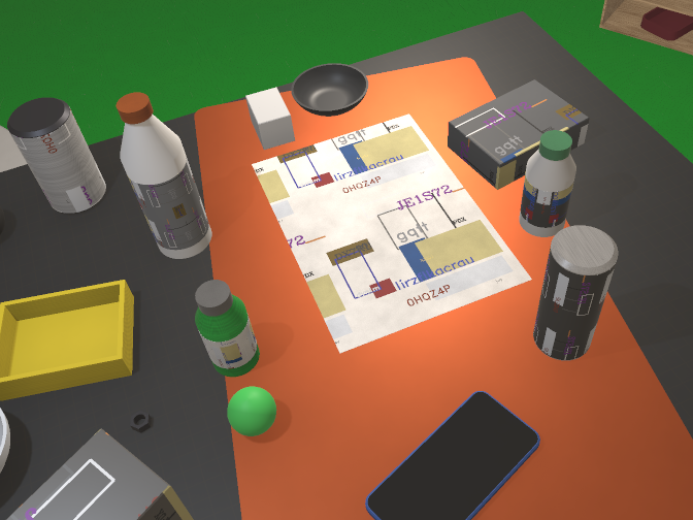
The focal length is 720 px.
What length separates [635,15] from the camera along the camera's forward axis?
2530 millimetres

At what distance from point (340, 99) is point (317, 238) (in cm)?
23.9

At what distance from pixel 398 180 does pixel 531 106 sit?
17.9cm

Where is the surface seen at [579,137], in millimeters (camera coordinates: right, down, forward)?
(272, -143, 832)

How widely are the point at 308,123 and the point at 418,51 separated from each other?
0.205 meters

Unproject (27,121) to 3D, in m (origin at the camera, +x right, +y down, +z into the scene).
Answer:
(-0.335, -0.146, 0.763)

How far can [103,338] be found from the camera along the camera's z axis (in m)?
0.720

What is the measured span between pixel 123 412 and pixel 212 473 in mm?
111

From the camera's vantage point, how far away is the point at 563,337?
0.630m

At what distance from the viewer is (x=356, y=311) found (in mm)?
718

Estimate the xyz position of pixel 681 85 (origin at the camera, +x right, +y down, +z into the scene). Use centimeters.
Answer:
(107.3, -56.0, 227.6)

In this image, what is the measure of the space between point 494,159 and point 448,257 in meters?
0.126

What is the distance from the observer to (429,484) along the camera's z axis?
1.930ft

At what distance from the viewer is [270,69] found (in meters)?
2.514

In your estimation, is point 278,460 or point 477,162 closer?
point 278,460

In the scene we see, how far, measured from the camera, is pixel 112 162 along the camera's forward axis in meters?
0.897

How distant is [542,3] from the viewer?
2.643 metres

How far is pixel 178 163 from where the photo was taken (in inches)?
27.60

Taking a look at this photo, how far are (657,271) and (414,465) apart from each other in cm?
32.5
